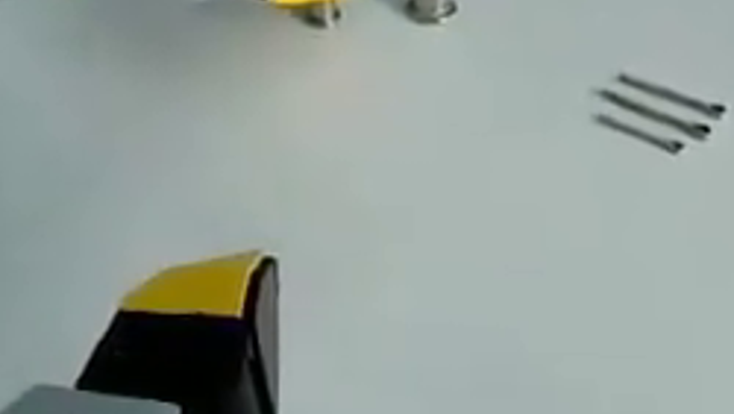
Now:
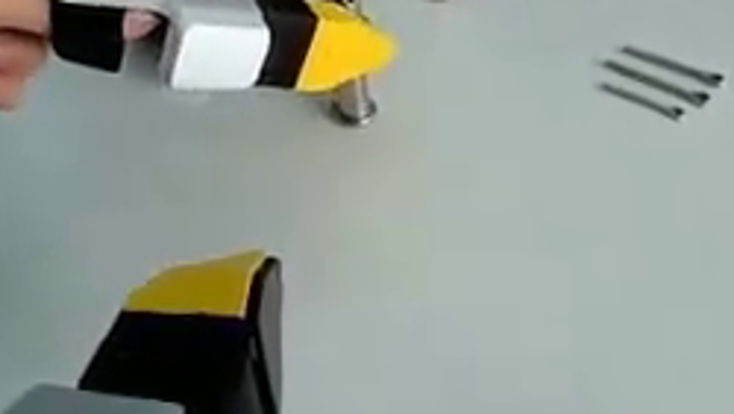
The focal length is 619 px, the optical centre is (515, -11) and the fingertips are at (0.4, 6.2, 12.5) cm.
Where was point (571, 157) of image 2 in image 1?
[564, 190]
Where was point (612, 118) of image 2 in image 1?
[609, 150]
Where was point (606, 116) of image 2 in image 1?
[603, 148]
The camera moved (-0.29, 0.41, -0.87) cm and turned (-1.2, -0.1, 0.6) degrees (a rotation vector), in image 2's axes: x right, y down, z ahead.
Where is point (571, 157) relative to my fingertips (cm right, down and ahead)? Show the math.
Same point in image 1: (564, 190)
Lens distortion: too large to triangulate
Depth by eye ≈ 23.8 cm
Right of the camera = (x − centre x) × depth ÷ focal length = (571 − 515) × 23.8 ÷ 619 = 2.2 cm
Down from the camera = (y − centre y) × depth ÷ focal length = (157 − (-11)) × 23.8 ÷ 619 = 6.5 cm
From the fingertips = (right, down, depth) − fingertips = (2.2, 6.5, 23.8) − (0.4, 6.2, 12.5) = (1.8, 0.3, 11.3) cm
Would the fingertips close on that exact spot? no
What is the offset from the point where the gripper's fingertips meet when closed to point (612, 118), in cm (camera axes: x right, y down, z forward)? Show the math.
Same point in image 1: (609, 150)
Lens distortion: too large to triangulate
Depth by eye ≈ 25.9 cm
Right of the camera = (x − centre x) × depth ÷ focal length = (612 − 515) × 25.9 ÷ 619 = 4.1 cm
Down from the camera = (y − centre y) × depth ÷ focal length = (118 − (-11)) × 25.9 ÷ 619 = 5.4 cm
From the fingertips = (right, down, depth) − fingertips = (4.1, 5.4, 25.9) − (0.4, 6.2, 12.5) = (3.7, -0.8, 13.4) cm
Would the fingertips close on that exact spot? no
